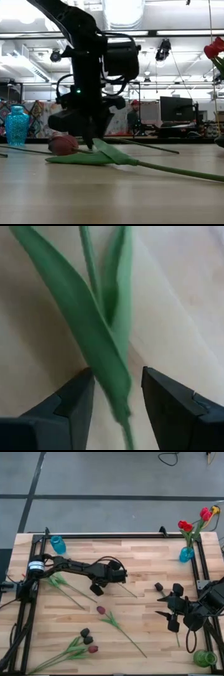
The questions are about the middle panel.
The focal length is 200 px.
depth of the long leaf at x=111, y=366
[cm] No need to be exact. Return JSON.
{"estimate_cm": 11}
